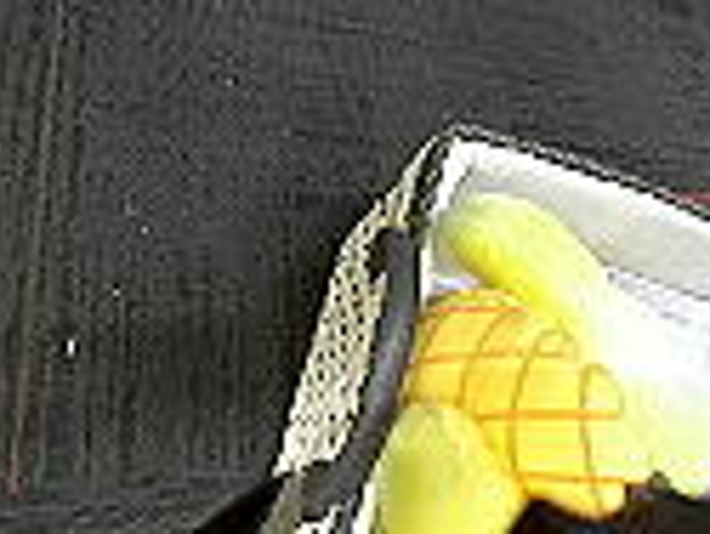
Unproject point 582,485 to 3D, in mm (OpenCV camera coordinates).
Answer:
(75, 72, 164)

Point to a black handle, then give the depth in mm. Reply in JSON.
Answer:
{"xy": [389, 355], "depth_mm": 191}

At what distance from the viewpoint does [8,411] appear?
0.328 metres

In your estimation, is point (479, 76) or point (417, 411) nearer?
point (417, 411)

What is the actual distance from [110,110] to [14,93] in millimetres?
67

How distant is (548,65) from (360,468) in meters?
0.550

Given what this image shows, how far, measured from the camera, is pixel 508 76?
0.566m

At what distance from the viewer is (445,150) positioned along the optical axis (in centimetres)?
28.5

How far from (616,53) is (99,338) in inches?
25.97

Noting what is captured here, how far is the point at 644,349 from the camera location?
0.246m

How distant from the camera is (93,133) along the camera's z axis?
1.320 ft

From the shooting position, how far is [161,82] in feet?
1.424

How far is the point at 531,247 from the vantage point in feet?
0.749

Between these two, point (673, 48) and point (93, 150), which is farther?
point (673, 48)

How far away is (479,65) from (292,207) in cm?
28.1

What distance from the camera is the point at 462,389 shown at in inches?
7.19

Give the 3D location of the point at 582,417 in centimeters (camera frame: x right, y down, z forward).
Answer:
(7.6, 5.1, 16.8)

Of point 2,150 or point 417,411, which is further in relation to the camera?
point 2,150

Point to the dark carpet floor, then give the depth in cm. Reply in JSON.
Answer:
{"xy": [105, 258], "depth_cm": 37.6}
